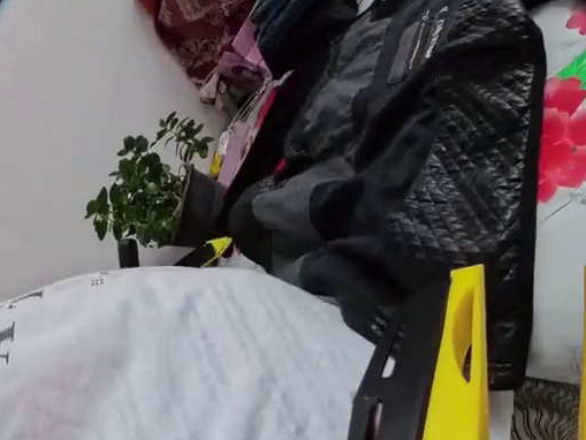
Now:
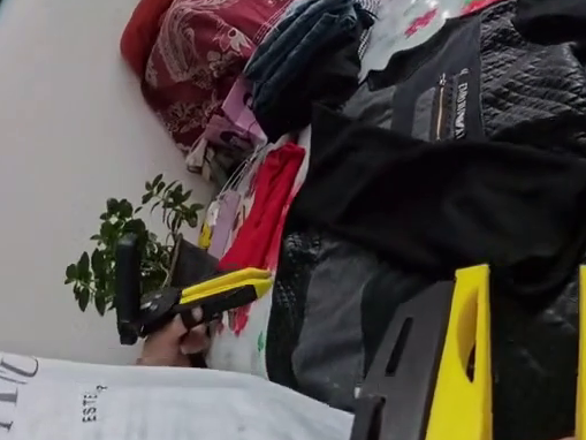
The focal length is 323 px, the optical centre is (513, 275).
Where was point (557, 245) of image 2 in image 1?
[460, 193]
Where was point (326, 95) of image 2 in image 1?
[326, 32]
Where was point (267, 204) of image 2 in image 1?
[270, 137]
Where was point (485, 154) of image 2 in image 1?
[427, 108]
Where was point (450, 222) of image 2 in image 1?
[394, 166]
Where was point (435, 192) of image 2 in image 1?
[387, 139]
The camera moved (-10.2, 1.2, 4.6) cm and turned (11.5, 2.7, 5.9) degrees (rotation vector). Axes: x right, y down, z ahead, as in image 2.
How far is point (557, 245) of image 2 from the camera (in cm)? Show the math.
Same point in image 1: (460, 193)
Lens distortion: small
With the camera's turn undone = (460, 193) rotated by (-11.5, -2.7, -5.9) degrees = (441, 265)
Shift in x = 441 - 557 = -116 px
Pixels from centre = 441 - 513 = -72 px
Depth = (focal length * move right - pixels from centre * move ahead) / shift = (323 * (-10.2) - (-72) * 4.6) / (-116) = (-3294.6 - (-331.2)) / (-116) = -2963.4 / (-116) = 25.5 cm
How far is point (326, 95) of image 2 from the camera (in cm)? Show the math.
Same point in image 1: (326, 32)
Lens distortion: too large to triangulate
Estimated depth ≈ 59.2 cm
